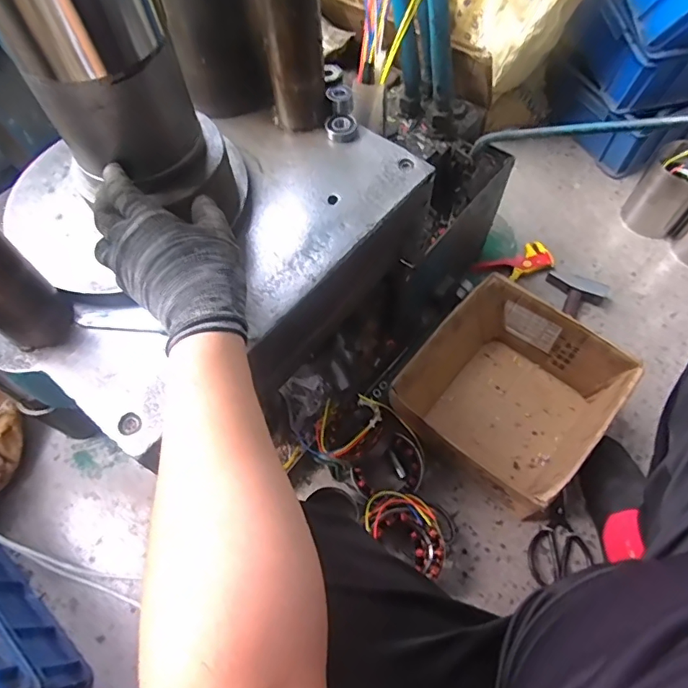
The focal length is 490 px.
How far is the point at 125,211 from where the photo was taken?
39.2 cm

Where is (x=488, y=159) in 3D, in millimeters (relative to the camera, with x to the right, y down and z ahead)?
(254, -325, 859)

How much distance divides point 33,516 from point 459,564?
2.425 feet

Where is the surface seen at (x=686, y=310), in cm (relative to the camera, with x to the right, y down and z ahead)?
(71.5, -7.0, 102.0)

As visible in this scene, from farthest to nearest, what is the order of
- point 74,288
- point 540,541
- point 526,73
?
point 526,73 → point 540,541 → point 74,288

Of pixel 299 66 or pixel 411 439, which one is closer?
pixel 299 66

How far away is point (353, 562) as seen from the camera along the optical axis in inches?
14.54

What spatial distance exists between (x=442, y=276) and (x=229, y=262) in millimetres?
602

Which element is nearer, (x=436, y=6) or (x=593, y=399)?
(x=436, y=6)

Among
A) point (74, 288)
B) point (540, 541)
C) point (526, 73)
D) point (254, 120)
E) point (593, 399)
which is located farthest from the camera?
point (526, 73)

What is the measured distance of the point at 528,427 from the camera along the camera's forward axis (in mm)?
882

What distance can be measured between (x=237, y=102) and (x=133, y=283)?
344 mm

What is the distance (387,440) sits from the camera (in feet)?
2.682

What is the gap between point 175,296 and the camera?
375 millimetres

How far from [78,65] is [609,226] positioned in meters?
1.106

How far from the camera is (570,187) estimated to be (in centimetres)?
120.4

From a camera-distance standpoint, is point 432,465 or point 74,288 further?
point 432,465

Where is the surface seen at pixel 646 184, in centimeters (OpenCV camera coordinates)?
(64.8, -34.2, 104.8)

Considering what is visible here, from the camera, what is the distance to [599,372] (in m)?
0.846

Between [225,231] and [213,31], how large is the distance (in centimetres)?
32.8

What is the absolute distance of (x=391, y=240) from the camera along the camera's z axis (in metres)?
0.623

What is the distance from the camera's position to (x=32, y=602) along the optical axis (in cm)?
78.0

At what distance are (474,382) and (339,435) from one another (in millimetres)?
277
